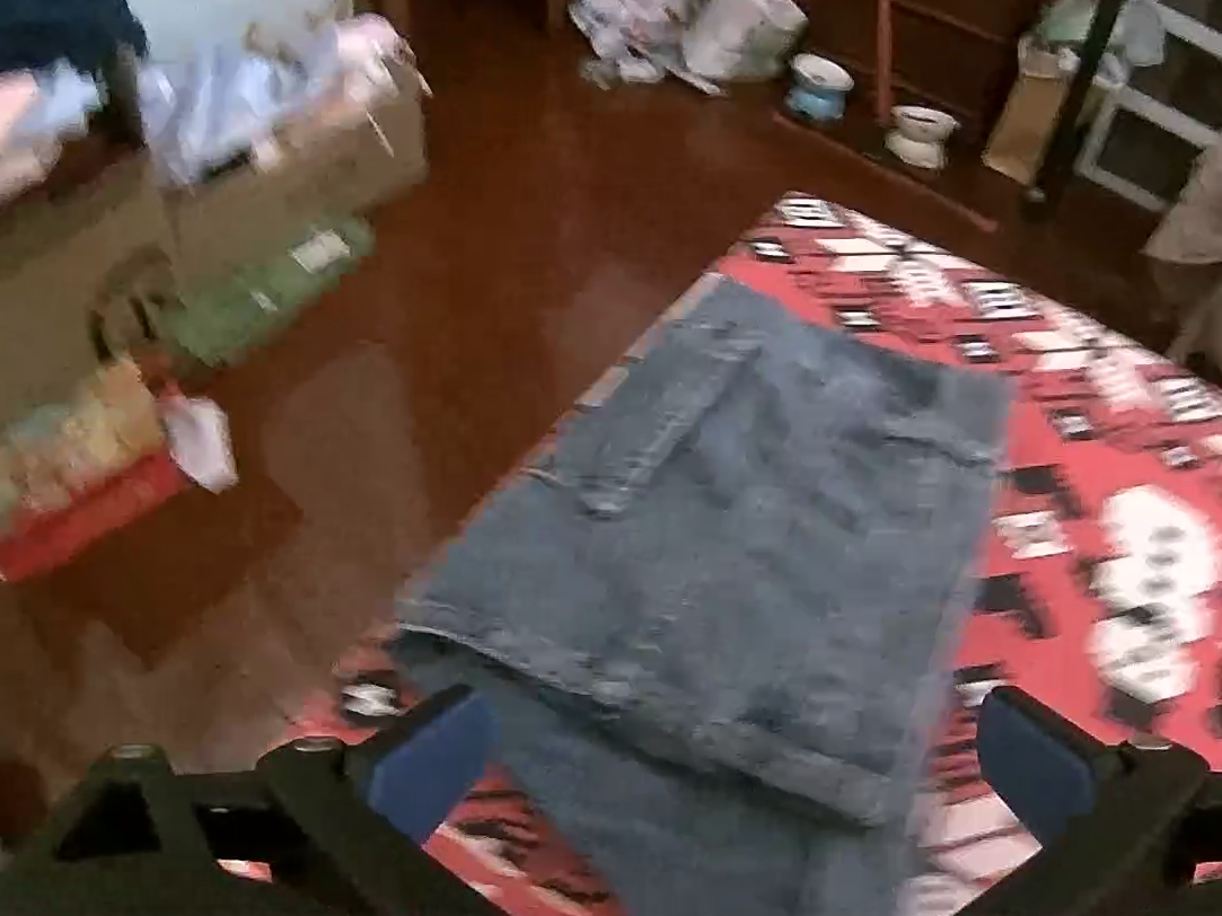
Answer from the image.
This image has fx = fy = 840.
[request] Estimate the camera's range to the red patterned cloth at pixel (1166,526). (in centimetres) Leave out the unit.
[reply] 37.6
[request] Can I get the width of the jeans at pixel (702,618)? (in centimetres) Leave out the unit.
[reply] 18.5
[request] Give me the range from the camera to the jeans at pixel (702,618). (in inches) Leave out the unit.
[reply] 11.2
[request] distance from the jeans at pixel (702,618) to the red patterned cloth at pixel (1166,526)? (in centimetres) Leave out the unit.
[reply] 24.4
